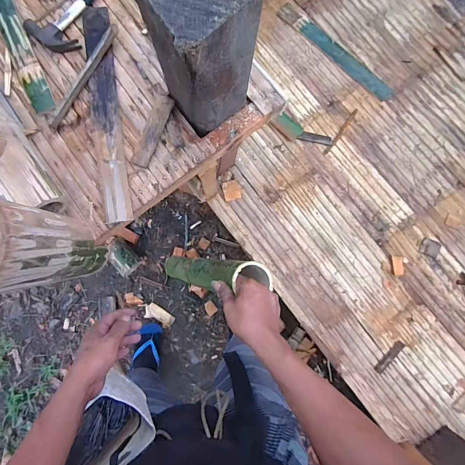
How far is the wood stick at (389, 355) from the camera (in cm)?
92.9
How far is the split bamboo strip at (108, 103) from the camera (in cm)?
60.0
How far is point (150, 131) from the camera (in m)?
0.574
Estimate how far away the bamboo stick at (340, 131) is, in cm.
101.7
